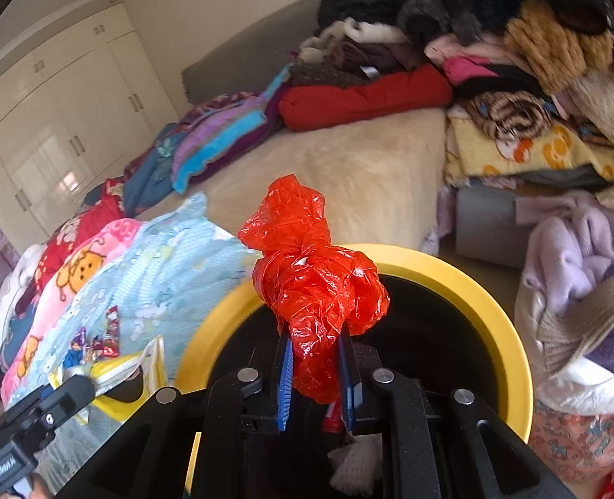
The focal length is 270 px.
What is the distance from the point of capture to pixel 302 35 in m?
1.092

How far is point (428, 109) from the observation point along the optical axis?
1.979ft

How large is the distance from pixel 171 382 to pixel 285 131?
2.668ft

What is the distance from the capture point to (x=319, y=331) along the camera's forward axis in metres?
0.102

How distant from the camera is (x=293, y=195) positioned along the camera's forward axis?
18.1cm

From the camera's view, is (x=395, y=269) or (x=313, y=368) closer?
(x=313, y=368)

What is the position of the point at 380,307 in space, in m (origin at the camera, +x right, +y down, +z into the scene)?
(0.038, 0.030, 0.130)

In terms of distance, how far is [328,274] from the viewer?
0.124m

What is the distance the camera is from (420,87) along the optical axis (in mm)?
552

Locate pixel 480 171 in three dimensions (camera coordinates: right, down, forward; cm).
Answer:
(41.8, -19.3, 52.5)

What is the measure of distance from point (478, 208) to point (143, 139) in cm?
308.8

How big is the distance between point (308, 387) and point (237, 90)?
1933 millimetres

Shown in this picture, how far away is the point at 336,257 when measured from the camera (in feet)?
0.444

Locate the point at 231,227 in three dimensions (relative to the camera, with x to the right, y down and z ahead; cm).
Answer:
(-13.3, -3.9, 45.6)

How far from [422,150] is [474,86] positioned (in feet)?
0.794

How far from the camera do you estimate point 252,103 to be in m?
0.817

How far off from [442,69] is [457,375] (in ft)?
2.380

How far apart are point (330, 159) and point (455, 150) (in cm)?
34.5

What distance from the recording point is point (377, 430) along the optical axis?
2.37 inches

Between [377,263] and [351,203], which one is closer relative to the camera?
[377,263]

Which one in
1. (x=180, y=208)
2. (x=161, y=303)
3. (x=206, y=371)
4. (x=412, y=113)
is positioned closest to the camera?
(x=206, y=371)

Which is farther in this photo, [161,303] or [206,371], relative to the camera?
[161,303]

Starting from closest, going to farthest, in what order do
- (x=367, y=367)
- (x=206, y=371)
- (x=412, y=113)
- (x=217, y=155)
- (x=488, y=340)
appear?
(x=367, y=367) < (x=488, y=340) < (x=206, y=371) < (x=412, y=113) < (x=217, y=155)
